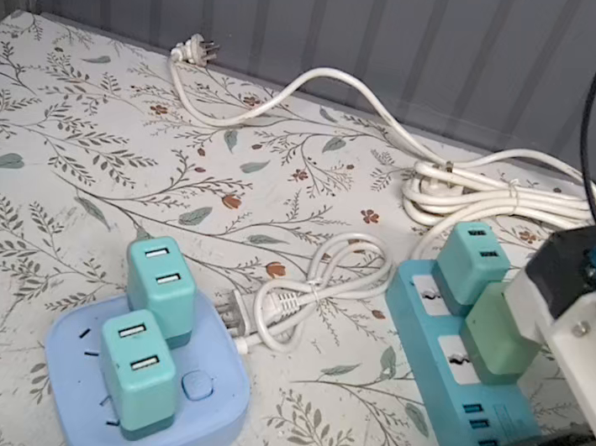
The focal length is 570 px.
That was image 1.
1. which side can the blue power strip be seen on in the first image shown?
Right.
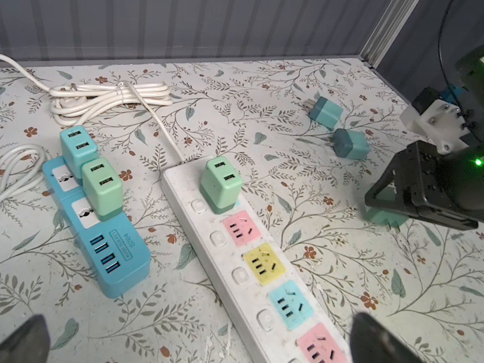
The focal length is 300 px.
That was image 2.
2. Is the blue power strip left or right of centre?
Left.
